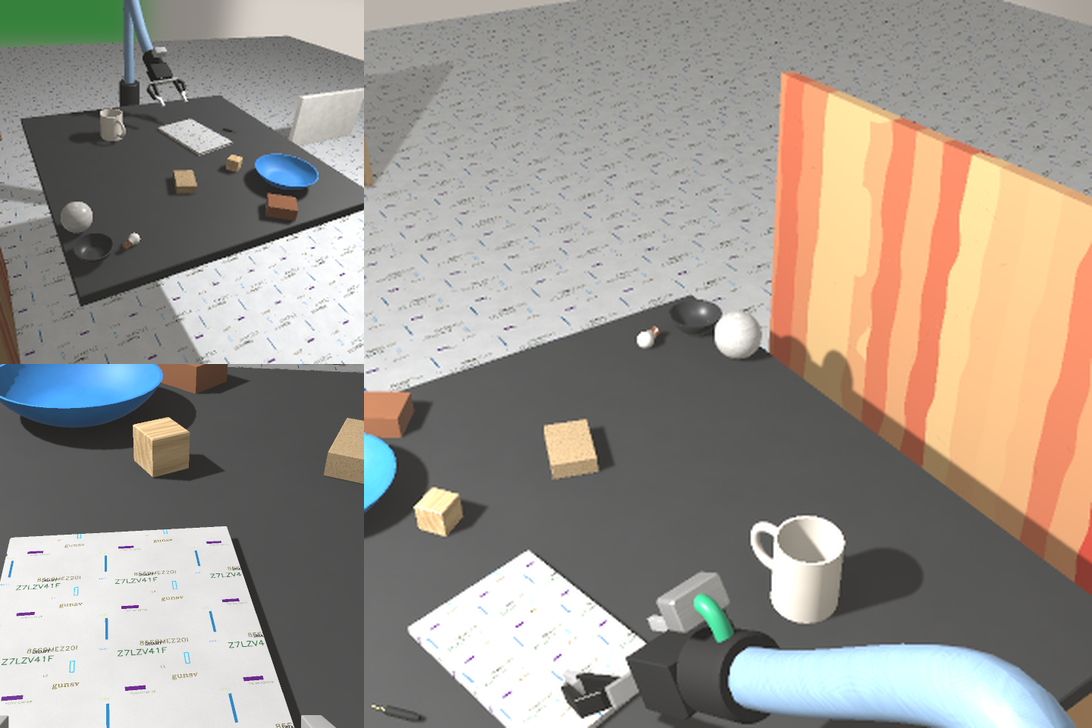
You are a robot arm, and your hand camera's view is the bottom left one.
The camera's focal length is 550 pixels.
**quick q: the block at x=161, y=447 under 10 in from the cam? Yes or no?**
no

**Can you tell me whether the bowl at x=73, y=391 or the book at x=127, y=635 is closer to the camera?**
the book

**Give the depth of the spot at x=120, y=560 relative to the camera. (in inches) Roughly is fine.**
14 in

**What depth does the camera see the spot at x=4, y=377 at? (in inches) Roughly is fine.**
22 in

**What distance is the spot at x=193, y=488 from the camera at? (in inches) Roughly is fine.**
17 in

